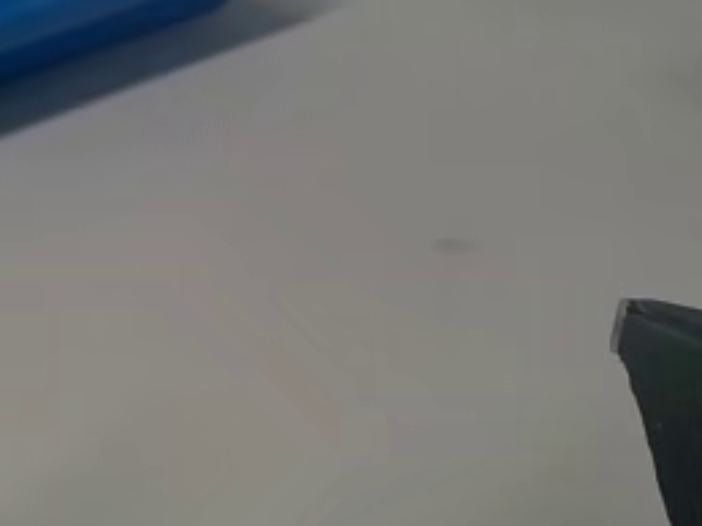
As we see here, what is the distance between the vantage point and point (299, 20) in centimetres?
26.9

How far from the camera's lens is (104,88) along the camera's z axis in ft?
0.779

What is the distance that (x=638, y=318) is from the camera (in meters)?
0.106

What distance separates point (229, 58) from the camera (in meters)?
0.252

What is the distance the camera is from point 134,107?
233 millimetres
